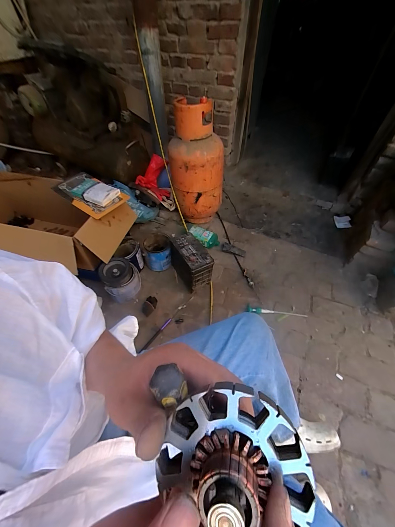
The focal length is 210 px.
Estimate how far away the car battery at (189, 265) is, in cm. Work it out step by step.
Edges: (177, 235), (205, 284)
Real size ≈ 29.1 cm
Apparent size = √((205 − 177)² + (284 − 235)²) = 56 px
Distance from the camera = focal length × real size / apparent size = 210 × 29.1 / 56 = 109.1 cm
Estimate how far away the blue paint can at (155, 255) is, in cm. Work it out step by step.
Edges: (157, 233), (157, 272)
Real size ≈ 21.6 cm
Apparent size = 272 − 233 = 39 px
Distance from the camera = focal length × real size / apparent size = 210 × 21.6 / 39 = 116.3 cm
